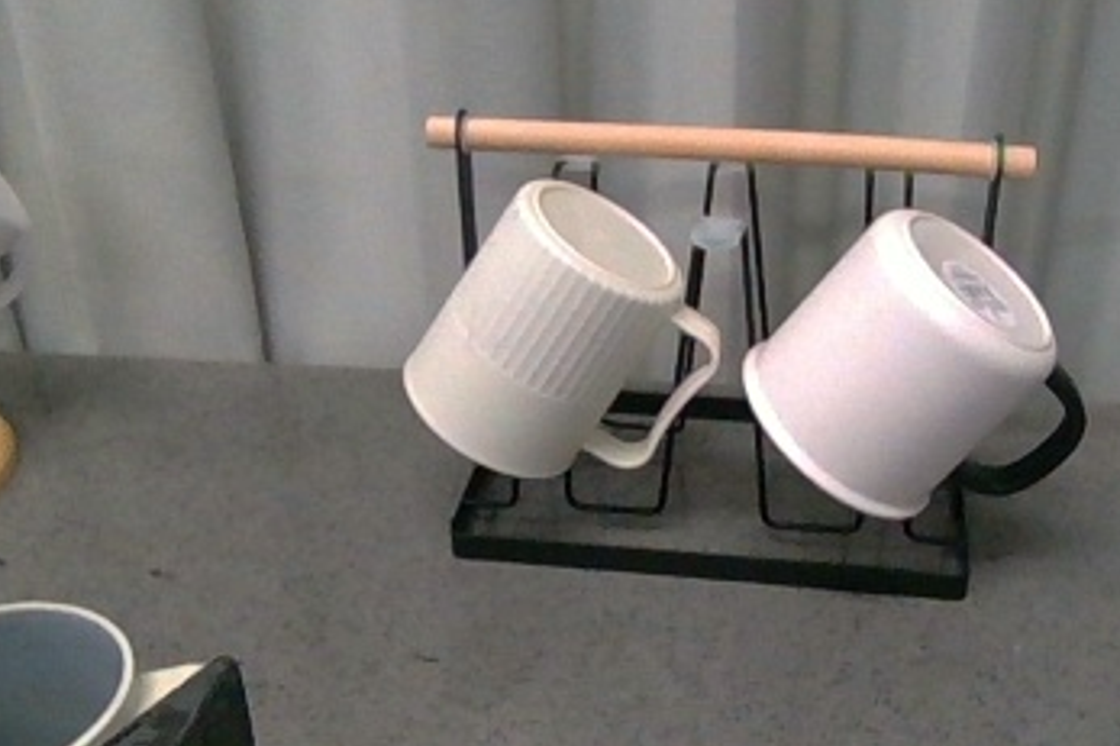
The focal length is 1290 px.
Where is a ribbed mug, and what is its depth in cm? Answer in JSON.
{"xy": [553, 340], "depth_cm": 48.9}
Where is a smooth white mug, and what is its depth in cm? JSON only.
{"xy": [905, 373], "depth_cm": 46.4}
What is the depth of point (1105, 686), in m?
0.50
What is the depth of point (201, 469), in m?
0.63
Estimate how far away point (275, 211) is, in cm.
68.7
